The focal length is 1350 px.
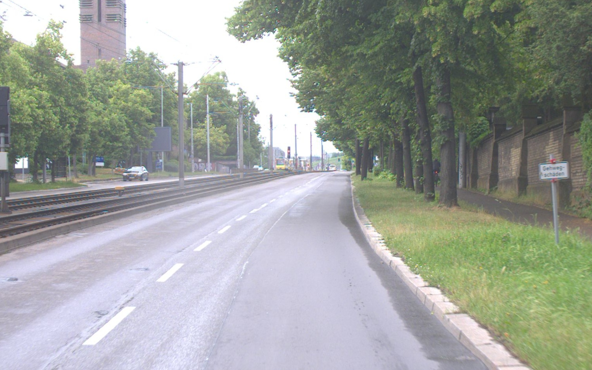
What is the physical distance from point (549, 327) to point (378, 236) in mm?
16601

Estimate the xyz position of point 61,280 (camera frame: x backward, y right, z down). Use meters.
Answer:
(-17.32, -3.02, 1.23)

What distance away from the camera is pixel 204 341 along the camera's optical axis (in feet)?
38.8

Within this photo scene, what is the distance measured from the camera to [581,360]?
895 centimetres

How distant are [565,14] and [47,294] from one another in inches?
558

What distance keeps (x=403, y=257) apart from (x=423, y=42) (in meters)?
18.9

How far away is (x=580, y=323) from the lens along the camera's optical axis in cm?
1020

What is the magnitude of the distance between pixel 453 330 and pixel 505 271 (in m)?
3.04

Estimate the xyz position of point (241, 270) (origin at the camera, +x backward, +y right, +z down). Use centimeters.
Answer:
(-1908, -77, 120)

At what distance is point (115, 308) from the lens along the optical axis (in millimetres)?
14511

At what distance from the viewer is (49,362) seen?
10.4 metres

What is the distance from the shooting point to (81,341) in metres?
11.8

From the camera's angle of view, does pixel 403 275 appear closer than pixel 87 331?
No

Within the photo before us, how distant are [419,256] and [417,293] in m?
3.21

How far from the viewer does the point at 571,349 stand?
9330mm

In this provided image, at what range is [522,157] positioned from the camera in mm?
49700

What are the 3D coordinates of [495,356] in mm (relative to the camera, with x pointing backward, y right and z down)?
(-10169, 1499, 1284)

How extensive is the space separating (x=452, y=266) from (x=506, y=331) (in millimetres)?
5844

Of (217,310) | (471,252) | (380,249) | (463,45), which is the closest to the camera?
(217,310)

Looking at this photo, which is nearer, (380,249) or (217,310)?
(217,310)

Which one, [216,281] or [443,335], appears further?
[216,281]

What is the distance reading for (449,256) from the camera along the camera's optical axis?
1783 centimetres

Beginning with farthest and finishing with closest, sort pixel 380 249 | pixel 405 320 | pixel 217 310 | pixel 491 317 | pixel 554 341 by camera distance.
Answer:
1. pixel 380 249
2. pixel 217 310
3. pixel 405 320
4. pixel 491 317
5. pixel 554 341
